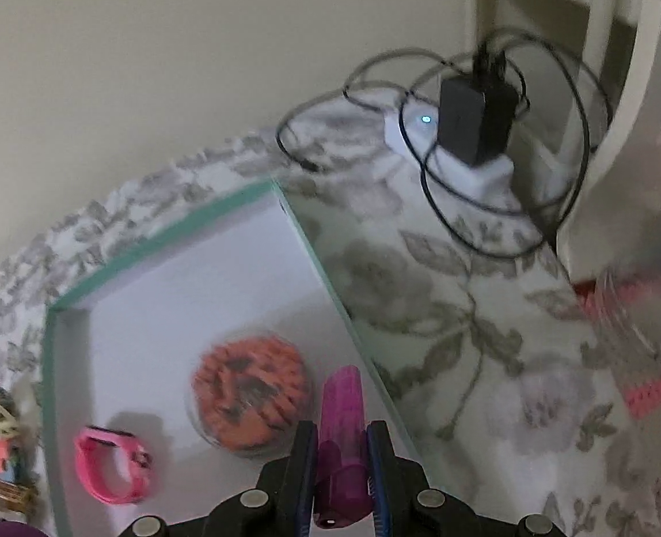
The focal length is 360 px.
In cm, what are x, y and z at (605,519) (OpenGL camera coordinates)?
(15.5, -12.8, -11.3)

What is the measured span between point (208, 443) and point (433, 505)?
15.4 centimetres

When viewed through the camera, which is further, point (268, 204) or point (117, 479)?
point (268, 204)

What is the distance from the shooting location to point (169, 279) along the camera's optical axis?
0.256 metres

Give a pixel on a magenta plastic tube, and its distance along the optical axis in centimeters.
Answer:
(341,445), 10.6 centimeters

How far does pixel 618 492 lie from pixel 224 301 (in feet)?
0.923

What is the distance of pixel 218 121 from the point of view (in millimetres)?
384

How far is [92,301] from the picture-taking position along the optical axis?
256 millimetres

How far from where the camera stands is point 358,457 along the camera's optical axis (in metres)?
0.101

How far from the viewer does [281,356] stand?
173mm

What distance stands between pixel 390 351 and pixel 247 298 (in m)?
0.100

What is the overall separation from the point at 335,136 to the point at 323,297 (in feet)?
0.604

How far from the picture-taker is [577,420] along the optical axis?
15.1 cm

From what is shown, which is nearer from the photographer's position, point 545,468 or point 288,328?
point 545,468

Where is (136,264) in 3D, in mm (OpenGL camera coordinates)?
(-156, 9, -258)

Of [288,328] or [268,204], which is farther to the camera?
[268,204]

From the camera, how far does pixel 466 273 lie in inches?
8.63

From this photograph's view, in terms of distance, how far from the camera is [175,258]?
26.7 cm
